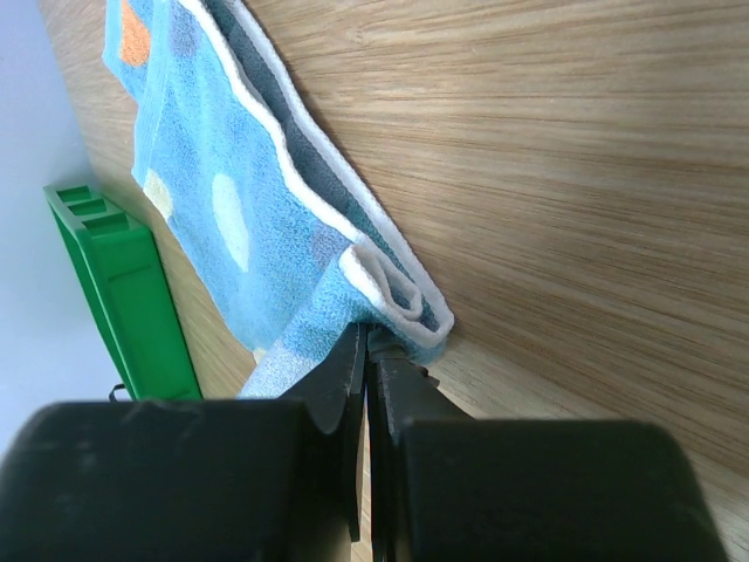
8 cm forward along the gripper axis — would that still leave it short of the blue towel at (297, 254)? no
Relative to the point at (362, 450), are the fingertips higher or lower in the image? higher
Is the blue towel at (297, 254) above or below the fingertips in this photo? above
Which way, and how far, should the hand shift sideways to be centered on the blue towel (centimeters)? 2.6 cm to the left
